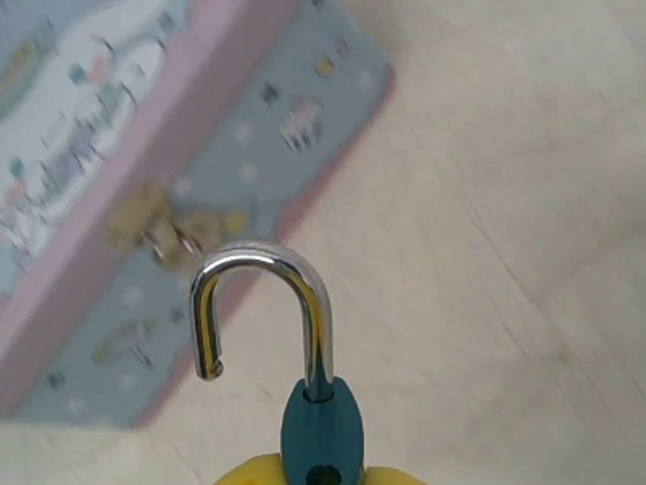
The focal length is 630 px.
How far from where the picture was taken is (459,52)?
21.2 cm

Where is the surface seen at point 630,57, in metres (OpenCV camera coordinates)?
(0.087, -0.052, 0.181)

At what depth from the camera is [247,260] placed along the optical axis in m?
0.084

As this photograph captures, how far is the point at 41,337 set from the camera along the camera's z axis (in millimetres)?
177

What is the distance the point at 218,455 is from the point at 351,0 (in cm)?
17.5

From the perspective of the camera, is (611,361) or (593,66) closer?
(611,361)

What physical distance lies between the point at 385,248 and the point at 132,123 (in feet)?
0.283

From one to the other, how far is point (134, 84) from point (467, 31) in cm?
11.0

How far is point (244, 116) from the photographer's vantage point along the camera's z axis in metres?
0.182

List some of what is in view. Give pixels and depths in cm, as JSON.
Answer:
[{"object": "tin", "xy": [116, 150], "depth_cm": 17.0}, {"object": "shackle", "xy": [319, 335], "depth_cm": 8.6}, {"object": "padlock", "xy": [323, 440], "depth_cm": 8.5}]

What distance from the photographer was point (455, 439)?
0.575 ft

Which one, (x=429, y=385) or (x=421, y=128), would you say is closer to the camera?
(x=429, y=385)

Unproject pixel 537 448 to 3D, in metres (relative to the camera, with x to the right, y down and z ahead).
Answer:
(0.056, 0.054, 0.163)

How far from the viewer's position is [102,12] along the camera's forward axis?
0.637ft

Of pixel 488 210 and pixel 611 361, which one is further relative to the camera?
pixel 488 210

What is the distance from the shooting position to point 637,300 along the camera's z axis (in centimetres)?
16.1

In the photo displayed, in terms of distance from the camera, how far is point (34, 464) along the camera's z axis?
0.870 ft

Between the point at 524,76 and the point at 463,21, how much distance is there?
3.3 cm
